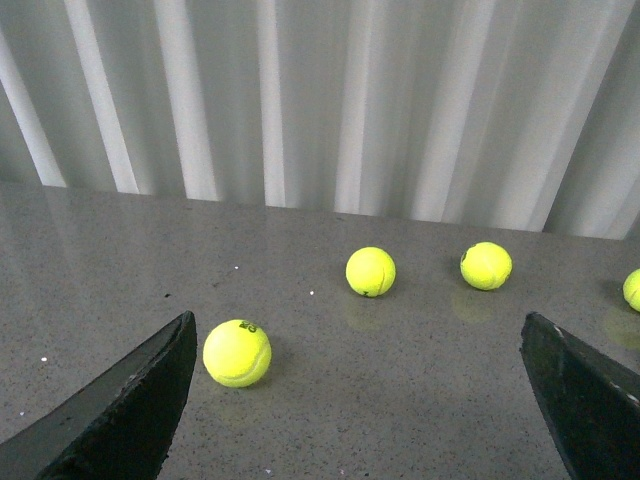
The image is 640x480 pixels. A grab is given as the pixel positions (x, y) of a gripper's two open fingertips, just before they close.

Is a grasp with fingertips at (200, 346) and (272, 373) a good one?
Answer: Yes

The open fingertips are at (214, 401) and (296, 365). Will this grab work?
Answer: No

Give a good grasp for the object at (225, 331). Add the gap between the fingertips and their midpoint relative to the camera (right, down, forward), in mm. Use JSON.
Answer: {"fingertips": [[197, 374], [274, 339]], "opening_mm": 84, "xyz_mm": [-81, 109, 395]}

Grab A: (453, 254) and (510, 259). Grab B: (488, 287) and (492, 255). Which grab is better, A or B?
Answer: B

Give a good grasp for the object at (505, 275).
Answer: [[456, 261], [514, 277]]

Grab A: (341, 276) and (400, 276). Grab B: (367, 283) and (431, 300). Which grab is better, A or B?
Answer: A

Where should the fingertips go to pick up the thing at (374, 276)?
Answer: [[337, 269], [403, 278]]

